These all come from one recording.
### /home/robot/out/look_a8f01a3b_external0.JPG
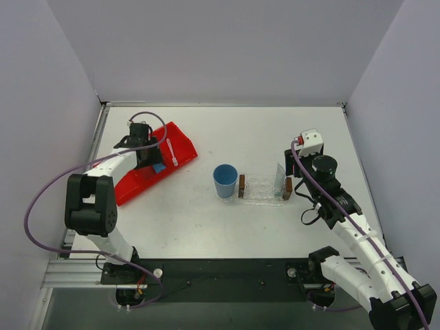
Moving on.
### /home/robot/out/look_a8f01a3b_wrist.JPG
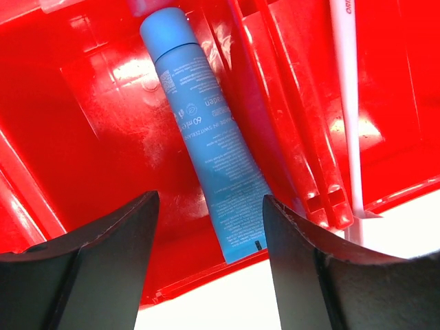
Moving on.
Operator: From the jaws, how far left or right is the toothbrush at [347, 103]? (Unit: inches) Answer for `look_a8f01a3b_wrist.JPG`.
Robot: Right 3.2 inches
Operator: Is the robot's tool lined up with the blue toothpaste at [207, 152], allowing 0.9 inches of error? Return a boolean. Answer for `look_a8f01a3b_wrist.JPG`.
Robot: True
